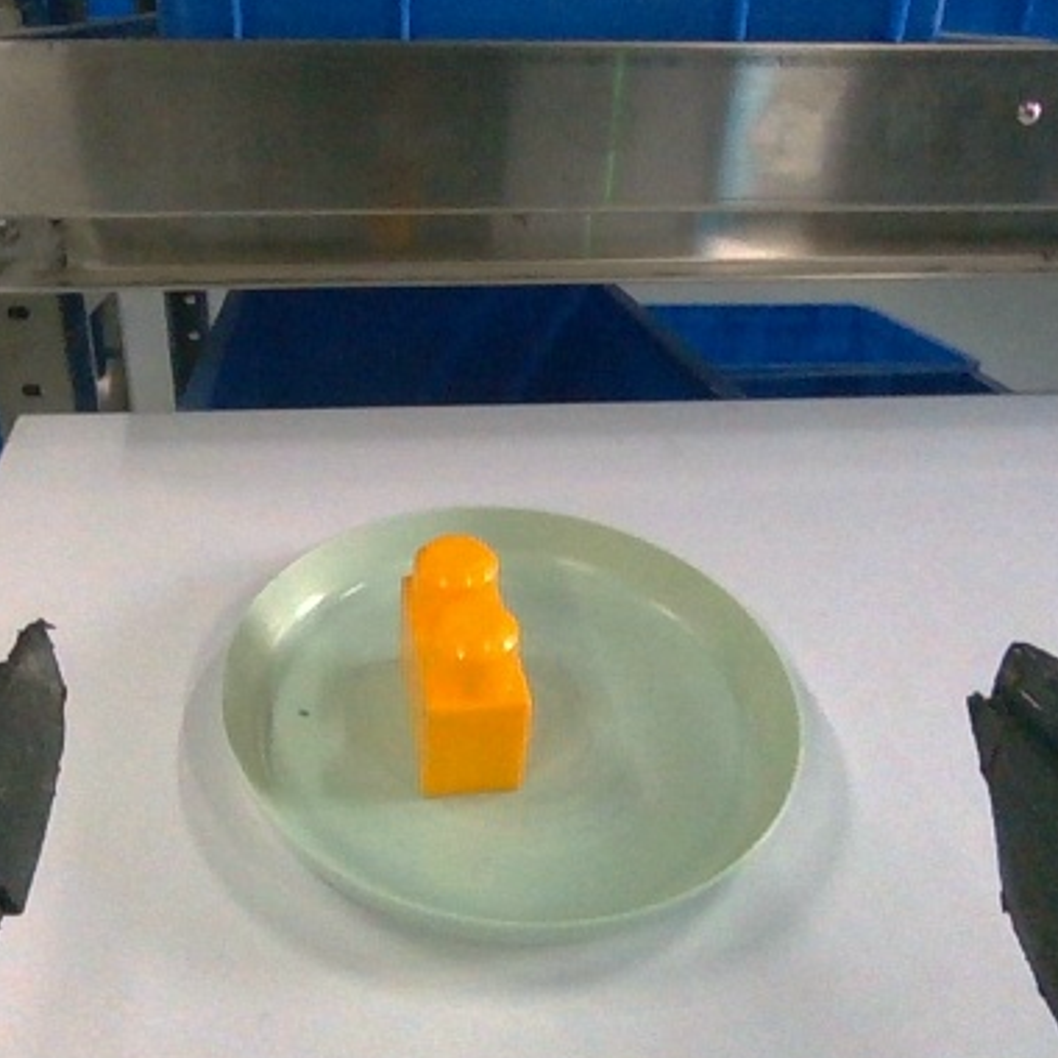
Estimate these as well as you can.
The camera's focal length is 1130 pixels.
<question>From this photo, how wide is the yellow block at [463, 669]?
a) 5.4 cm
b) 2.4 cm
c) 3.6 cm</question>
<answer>c)</answer>
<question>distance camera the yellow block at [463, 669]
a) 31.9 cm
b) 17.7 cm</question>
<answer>a)</answer>
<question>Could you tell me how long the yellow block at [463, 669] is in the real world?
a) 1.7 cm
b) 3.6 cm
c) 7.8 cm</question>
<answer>c)</answer>
